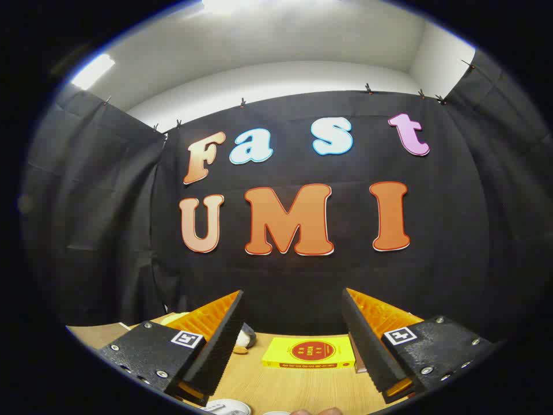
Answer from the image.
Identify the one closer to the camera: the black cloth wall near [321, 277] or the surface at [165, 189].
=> the black cloth wall near [321, 277]
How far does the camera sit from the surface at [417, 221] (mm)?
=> about 604mm
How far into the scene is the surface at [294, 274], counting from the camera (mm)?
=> about 713mm
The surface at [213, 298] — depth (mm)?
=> about 805mm
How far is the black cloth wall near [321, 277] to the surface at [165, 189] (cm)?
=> about 104.2cm
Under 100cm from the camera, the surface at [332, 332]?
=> yes
